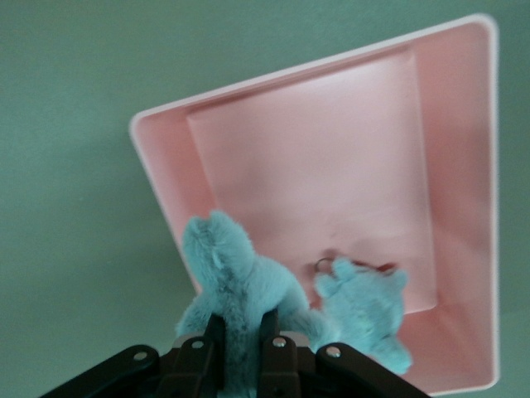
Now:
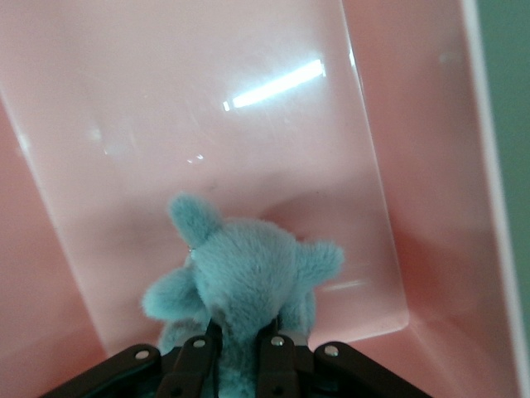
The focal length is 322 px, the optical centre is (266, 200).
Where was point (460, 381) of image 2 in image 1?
[463, 338]
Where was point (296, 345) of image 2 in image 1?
on the gripper
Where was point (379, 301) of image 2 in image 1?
[421, 293]
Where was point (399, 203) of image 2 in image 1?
[442, 250]
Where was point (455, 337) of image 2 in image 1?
[464, 320]
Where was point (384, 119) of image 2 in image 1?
[441, 211]
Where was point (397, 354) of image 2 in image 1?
[429, 321]
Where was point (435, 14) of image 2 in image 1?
[478, 204]
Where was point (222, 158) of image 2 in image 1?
[341, 218]
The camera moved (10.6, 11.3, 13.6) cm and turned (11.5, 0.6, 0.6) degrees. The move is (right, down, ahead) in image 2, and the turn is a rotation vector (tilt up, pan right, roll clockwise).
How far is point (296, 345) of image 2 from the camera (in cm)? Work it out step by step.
In image 1: it moves with the camera, so can't triangulate
Depth by eye ≈ 12.2 cm
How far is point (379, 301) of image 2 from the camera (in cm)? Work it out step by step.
In image 1: (421, 293)
Lens distortion: small
With the camera's turn undone = (421, 293) rotated by (-11.5, -0.6, -0.6) degrees = (431, 366)
Disparity in y = 366 − 301 = 65 px
Pixels from centre = 366 − 200 = 166 px
Depth = (focal length × move down − pixels from centre × move ahead) / disparity = (322 × 11.3 − 166 × 13.6) / 65 = (3638.6 − 2257.6) / 65 = 1381 / 65 = 21.2 cm
